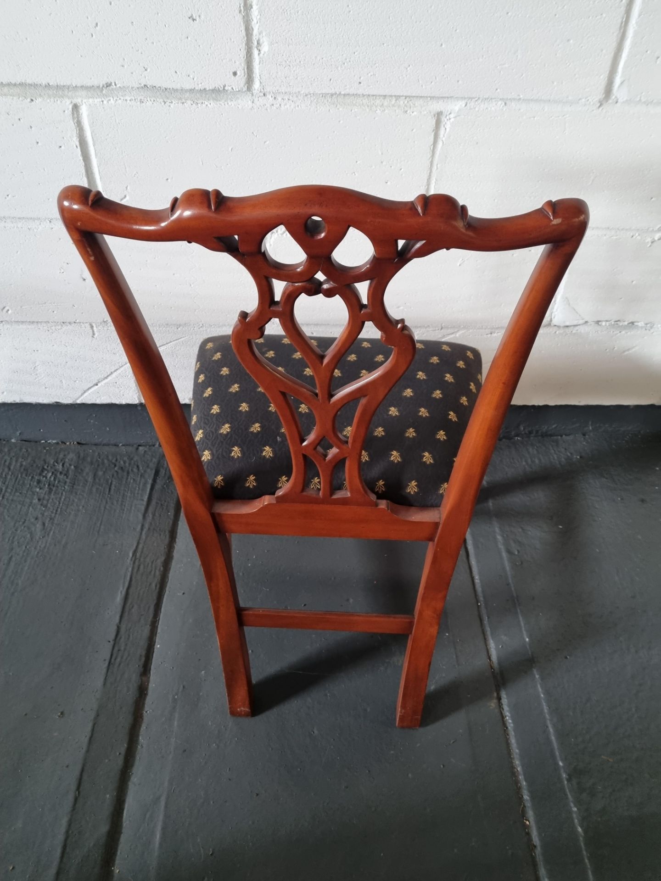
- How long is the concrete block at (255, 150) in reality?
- 0.400 meters.
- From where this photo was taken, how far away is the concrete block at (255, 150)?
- 1.030 meters.
